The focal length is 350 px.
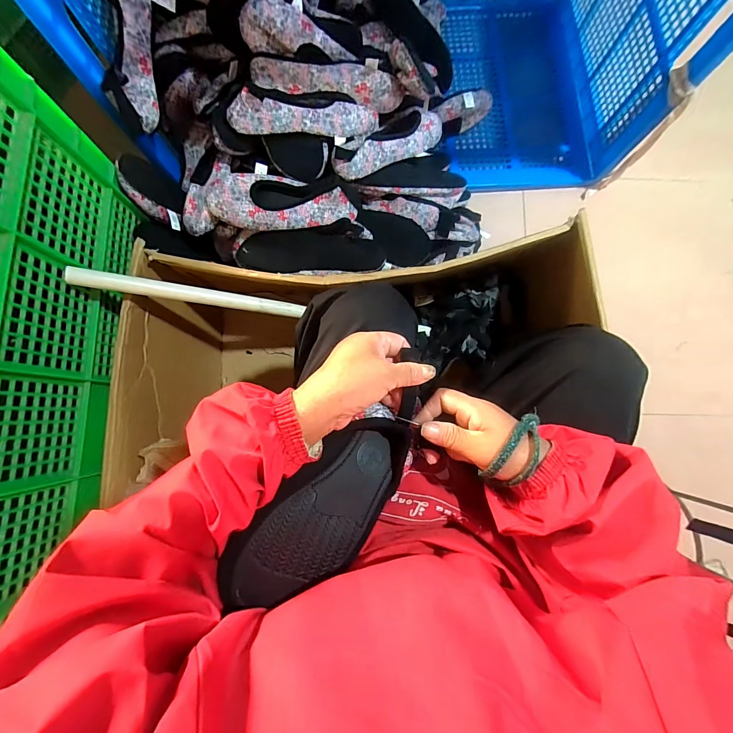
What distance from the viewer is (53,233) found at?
47.3cm

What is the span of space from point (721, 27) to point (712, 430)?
88.7 cm

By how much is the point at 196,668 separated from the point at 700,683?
29.2 cm

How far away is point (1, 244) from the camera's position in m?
0.400

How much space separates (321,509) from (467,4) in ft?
4.280

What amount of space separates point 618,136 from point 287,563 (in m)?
1.078

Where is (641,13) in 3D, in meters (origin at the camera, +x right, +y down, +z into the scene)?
(0.572, -0.734, 0.736)

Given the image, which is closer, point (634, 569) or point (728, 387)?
point (634, 569)

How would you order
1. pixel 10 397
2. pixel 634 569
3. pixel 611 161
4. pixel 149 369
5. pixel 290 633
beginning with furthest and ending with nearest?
pixel 611 161 > pixel 149 369 > pixel 10 397 > pixel 634 569 > pixel 290 633

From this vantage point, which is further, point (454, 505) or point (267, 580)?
point (454, 505)

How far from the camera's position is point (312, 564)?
31.8 cm

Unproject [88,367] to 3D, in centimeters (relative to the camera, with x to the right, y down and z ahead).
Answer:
(-41.5, 0.1, 52.8)

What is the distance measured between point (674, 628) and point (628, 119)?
0.988m

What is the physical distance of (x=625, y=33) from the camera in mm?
777

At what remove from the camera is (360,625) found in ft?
0.843

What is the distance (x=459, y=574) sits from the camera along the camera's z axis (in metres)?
0.286

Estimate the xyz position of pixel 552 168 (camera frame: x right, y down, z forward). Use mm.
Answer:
(477, -509, 907)

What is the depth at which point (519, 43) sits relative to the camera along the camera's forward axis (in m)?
0.956

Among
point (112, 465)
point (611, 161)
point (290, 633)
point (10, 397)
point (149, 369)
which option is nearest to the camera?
point (290, 633)

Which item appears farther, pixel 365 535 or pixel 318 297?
pixel 318 297

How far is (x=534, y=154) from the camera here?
2.967ft

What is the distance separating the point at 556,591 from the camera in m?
0.321

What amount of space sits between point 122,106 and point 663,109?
1005 millimetres
